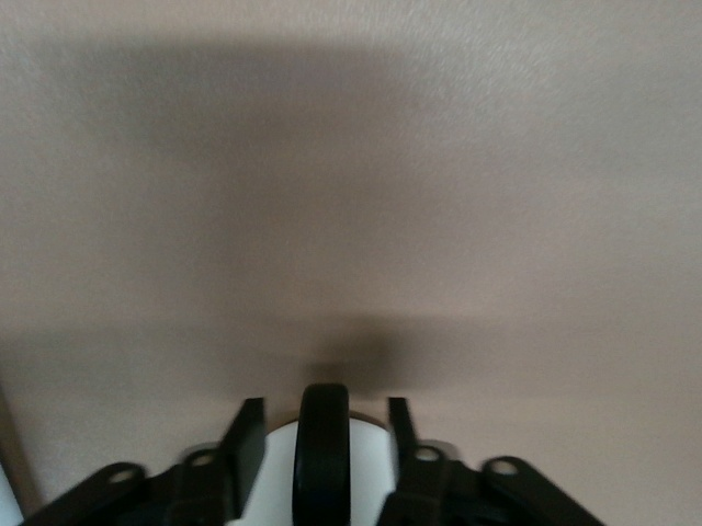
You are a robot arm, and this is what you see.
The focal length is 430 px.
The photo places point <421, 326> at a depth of 17 cm.
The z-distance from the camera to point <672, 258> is 16 cm.
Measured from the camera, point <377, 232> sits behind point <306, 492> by 3 cm.
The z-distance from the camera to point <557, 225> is 16 cm.
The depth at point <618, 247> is 16 cm.
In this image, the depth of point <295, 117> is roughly 14 cm.
